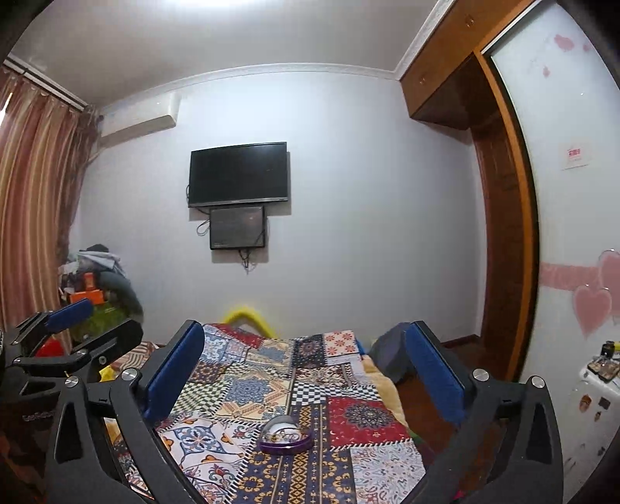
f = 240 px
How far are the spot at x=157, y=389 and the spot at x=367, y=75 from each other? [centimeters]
240.9 centimeters
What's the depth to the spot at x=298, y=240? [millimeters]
1673 millimeters
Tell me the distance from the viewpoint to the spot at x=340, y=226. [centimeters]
168.2 centimeters
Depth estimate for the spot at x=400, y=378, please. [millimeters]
1402 millimeters
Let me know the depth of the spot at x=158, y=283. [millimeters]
1633 millimeters
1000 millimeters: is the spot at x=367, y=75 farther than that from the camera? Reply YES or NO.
YES
